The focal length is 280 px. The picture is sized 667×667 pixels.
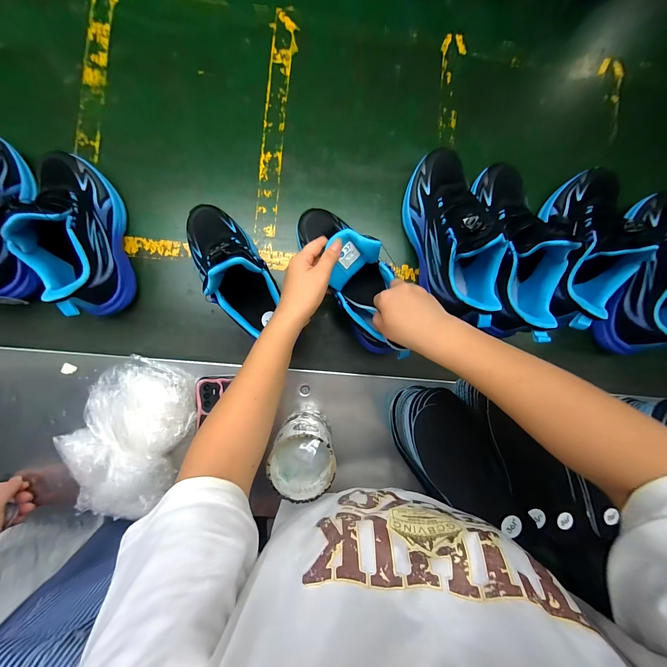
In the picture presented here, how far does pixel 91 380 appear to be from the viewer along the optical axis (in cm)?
43.9

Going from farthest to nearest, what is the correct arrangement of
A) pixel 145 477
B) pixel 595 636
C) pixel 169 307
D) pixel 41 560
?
1. pixel 41 560
2. pixel 169 307
3. pixel 145 477
4. pixel 595 636

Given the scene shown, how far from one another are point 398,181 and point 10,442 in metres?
0.754

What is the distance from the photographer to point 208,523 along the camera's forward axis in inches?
8.66

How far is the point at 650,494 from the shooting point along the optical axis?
0.183m

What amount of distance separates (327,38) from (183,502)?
28.66 inches

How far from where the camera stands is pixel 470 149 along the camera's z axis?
0.532m

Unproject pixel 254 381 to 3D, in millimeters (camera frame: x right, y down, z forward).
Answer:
(-80, 49, 288)

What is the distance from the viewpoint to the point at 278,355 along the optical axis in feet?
0.994

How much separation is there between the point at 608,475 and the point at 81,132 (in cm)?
80.5

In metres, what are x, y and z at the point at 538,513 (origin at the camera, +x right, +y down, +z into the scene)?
(0.270, 0.237, 0.375)

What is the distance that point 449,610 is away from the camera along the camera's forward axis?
17.9 cm

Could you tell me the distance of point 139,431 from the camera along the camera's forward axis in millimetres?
388

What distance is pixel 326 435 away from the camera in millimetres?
380

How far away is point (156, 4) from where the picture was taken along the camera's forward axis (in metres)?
0.497

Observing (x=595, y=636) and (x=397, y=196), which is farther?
(x=397, y=196)

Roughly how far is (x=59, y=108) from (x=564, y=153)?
907 millimetres

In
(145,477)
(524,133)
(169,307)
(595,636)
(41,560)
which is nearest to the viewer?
(595,636)

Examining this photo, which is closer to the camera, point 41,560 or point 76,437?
point 76,437

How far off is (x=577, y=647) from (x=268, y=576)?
0.189 meters

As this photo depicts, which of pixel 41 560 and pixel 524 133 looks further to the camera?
pixel 41 560

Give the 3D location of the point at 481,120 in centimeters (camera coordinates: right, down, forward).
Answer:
(27.6, -39.8, 53.1)

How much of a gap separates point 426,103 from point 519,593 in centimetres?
67.6
